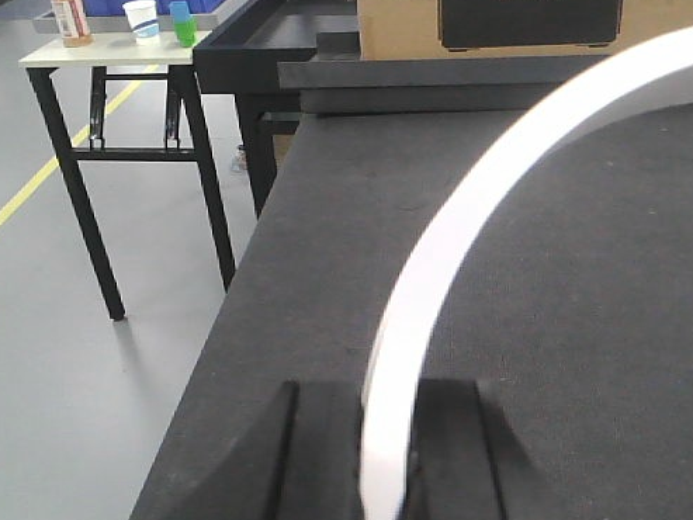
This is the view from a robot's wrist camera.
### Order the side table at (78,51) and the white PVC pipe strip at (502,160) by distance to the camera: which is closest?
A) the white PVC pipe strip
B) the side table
A)

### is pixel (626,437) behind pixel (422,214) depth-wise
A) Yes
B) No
B)

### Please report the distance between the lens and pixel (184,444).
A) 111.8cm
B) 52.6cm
B)

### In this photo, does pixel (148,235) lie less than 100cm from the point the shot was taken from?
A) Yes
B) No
B)

